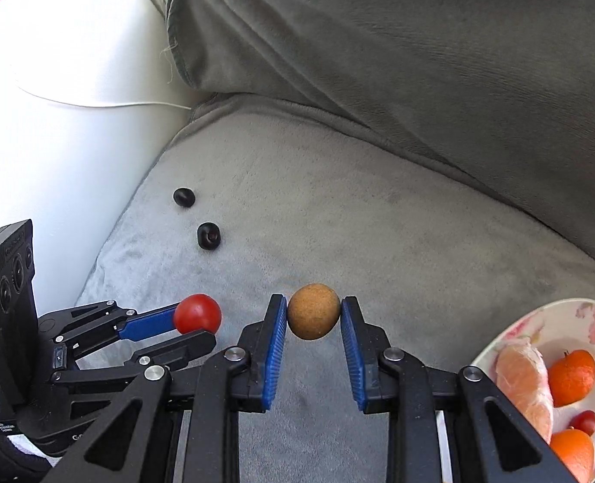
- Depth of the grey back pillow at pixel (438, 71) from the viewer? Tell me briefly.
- About 10.0 centimetres.
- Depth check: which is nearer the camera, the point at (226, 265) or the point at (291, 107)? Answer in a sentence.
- The point at (226, 265) is the nearer one.
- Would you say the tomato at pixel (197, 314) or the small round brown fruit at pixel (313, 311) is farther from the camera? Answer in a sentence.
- The tomato is deeper.
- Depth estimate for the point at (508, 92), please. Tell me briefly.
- Roughly 7.8 centimetres from the viewpoint.
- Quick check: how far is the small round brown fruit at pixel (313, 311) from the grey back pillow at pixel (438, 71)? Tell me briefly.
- approx 13.3 centimetres
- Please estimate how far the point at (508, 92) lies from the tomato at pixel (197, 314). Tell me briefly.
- About 21.1 centimetres, straight-line.
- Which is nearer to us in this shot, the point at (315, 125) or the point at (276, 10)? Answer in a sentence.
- The closer one is the point at (276, 10).
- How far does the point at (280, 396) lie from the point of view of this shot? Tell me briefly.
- Roughly 16.4 centimetres.
